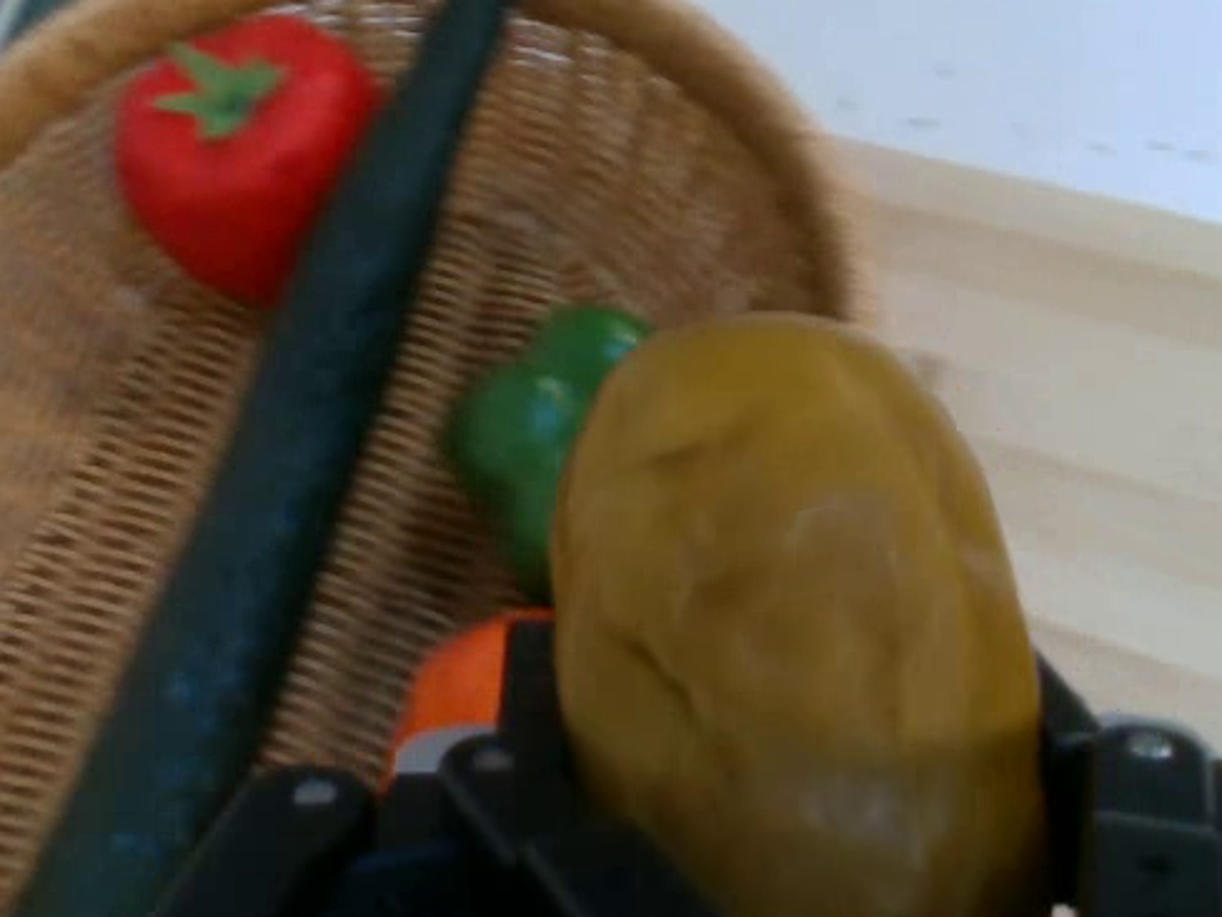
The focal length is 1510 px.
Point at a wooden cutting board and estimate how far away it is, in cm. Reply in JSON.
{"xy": [1078, 409], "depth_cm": 42.1}
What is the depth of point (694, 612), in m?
0.140
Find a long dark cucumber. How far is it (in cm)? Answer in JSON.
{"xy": [286, 509], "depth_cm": 37.0}
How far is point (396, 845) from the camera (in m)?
0.134
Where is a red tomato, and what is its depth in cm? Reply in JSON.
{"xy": [239, 151], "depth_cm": 39.5}
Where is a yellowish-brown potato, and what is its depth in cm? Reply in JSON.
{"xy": [792, 620], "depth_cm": 13.7}
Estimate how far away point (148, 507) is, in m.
0.425
